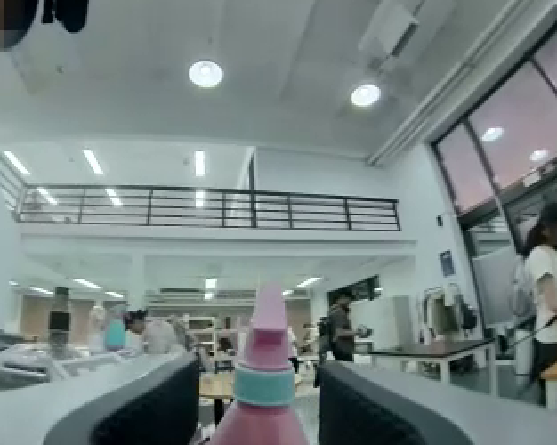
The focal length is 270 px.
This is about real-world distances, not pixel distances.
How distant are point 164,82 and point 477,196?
558.0 cm

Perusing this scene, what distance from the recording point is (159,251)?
357.0 centimetres

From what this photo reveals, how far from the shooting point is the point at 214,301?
5652 mm

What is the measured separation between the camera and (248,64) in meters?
4.295

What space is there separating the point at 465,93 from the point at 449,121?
61.4cm

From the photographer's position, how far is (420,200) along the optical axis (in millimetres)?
4551

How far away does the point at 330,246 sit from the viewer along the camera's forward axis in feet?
13.888

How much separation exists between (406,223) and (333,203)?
1487 millimetres

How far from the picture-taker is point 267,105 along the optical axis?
4.801 m

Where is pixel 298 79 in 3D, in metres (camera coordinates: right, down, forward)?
(0.383, -2.634, 4.613)

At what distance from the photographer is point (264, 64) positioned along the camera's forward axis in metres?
4.338

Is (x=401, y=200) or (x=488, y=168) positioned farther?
(x=401, y=200)

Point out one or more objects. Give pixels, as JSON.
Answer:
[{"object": "teal collar", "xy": [264, 387]}]

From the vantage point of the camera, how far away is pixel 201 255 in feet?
12.295

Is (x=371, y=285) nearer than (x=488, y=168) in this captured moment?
No

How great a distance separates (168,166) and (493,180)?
5666 mm

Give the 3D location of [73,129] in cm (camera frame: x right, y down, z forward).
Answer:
(-339.8, -159.1, 365.8)
